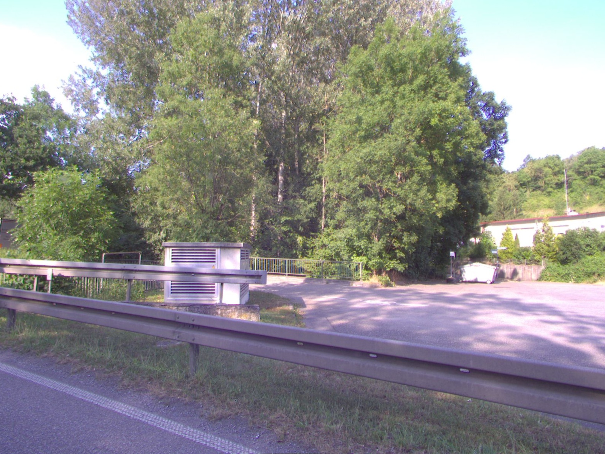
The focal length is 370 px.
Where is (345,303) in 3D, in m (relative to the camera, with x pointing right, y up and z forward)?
(1.56, -2.73, 13.76)

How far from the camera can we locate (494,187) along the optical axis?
84.7 feet

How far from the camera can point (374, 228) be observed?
21.3 meters

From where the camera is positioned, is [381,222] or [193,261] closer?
[193,261]

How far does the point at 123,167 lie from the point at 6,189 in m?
10.5

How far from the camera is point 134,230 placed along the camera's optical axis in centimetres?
3055

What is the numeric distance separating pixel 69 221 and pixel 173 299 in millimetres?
8276

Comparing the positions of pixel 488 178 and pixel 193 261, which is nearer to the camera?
pixel 193 261

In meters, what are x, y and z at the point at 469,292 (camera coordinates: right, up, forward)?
(8.53, -3.22, 19.18)

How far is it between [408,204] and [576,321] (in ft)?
33.0

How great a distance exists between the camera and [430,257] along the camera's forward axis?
27166 mm

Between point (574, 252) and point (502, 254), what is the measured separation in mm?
8287

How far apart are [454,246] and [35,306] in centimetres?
2866

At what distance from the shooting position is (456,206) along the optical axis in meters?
23.7

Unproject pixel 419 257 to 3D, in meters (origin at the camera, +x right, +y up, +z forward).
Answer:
(7.48, -1.90, 23.98)

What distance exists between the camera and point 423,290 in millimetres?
19048

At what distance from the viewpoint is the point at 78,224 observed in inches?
581

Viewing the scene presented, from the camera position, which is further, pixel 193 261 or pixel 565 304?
pixel 565 304

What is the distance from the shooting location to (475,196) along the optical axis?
23695 millimetres

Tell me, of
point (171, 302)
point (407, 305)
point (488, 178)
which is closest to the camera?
point (171, 302)

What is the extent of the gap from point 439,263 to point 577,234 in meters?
19.4

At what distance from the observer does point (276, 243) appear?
30.8 metres

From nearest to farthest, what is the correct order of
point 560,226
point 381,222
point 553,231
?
point 381,222 → point 553,231 → point 560,226
